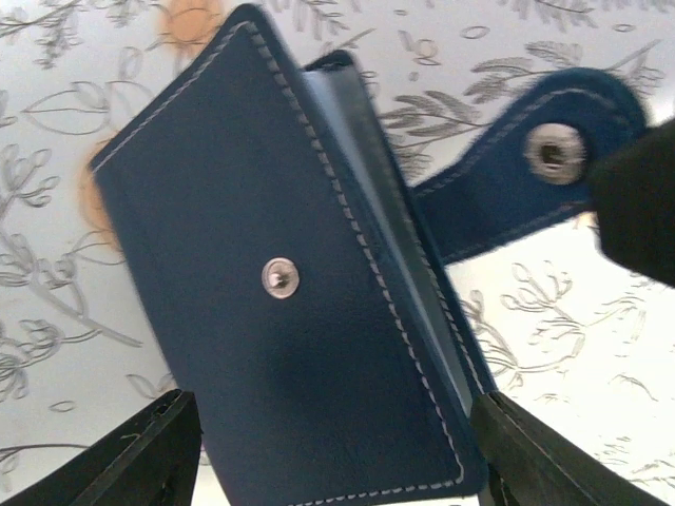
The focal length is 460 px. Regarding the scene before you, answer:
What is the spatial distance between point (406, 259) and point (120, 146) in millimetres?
78

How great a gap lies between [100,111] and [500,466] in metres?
0.142

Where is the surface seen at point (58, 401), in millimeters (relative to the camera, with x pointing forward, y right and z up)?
(132, -83, -44)

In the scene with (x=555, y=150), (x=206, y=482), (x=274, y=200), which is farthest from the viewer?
(x=206, y=482)

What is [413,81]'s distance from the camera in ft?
0.464

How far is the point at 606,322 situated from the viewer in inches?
5.45

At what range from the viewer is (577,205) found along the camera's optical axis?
0.071 meters

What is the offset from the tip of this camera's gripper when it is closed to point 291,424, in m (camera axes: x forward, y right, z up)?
(0.007, -0.010, -0.004)

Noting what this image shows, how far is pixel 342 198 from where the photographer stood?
0.284 ft

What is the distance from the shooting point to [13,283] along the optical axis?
0.134 meters

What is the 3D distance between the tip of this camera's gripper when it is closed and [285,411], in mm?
14

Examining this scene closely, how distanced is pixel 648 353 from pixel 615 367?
11mm

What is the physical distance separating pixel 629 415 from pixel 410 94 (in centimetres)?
11.7

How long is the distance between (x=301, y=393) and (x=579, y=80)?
0.078 m

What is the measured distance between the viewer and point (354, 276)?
88 mm

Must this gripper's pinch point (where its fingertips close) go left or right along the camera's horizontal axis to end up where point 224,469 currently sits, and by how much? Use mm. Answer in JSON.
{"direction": "left", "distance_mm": 29}

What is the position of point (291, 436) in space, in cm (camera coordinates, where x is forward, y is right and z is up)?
(10.3, -1.0, -4.2)

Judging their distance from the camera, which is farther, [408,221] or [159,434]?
[408,221]

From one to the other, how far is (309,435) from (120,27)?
0.133 meters

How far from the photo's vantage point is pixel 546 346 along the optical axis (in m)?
0.137

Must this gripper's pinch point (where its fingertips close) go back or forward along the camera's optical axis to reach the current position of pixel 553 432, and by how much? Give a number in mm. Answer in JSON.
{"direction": "back", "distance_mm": 23}

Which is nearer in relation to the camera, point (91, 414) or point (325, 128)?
point (325, 128)

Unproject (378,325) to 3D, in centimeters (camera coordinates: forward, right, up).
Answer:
(8.7, 0.8, -1.4)

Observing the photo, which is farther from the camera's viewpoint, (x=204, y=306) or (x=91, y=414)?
(x=91, y=414)

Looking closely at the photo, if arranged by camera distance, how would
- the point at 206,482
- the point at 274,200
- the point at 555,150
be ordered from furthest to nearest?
the point at 206,482, the point at 274,200, the point at 555,150

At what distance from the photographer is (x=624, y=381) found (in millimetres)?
137

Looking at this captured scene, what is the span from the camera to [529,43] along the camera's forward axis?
143mm
